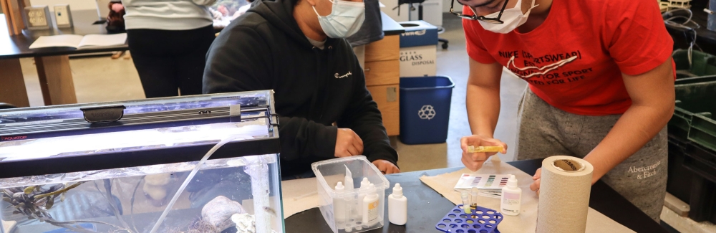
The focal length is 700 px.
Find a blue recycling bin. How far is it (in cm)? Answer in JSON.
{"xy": [424, 109], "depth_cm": 345.7}
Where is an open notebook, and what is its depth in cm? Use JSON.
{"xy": [79, 41], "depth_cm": 307.1}
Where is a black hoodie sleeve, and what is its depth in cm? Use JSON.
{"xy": [256, 73], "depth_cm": 194.9}
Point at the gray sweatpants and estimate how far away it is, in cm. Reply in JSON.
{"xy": [583, 140], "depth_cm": 193.5}
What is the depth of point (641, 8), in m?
1.640
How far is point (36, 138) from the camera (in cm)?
134.9
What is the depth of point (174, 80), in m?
2.916
